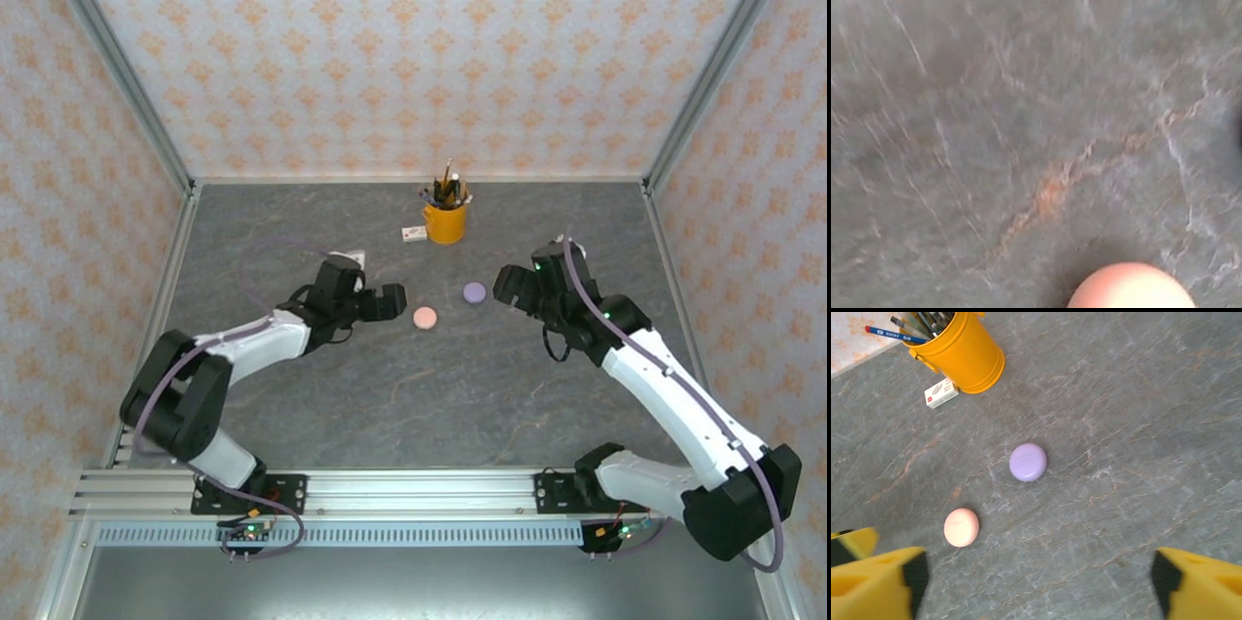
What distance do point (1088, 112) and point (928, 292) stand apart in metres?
0.092

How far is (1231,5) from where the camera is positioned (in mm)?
287

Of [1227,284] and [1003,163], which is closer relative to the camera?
[1003,163]

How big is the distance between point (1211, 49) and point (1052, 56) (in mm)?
84

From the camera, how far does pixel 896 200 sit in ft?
0.585

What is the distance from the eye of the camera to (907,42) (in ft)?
0.640

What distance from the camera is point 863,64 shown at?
185 mm

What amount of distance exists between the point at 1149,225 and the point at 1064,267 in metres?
0.041

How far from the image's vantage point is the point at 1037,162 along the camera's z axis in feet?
0.683

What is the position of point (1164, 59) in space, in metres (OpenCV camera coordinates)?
(0.052, -0.039, 0.255)

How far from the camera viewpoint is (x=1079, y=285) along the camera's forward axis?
20.3 centimetres

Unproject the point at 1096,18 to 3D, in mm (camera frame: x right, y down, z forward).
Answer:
(23, -54, 242)

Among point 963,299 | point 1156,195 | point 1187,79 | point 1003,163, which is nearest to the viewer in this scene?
point 963,299

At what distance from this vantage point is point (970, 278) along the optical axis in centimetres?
18.4

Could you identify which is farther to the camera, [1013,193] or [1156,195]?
[1156,195]

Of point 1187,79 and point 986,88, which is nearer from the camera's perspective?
point 986,88

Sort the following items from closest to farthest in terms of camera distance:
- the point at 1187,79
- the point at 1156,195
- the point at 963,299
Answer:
the point at 963,299
the point at 1156,195
the point at 1187,79

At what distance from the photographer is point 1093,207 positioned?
215mm

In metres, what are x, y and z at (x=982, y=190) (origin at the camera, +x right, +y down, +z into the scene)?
(-0.018, 0.012, 0.194)

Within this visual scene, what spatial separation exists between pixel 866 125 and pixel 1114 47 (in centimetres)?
10.9

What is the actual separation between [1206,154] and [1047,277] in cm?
9.3

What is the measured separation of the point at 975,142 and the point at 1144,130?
0.074 meters

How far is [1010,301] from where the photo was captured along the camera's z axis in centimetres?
18.8
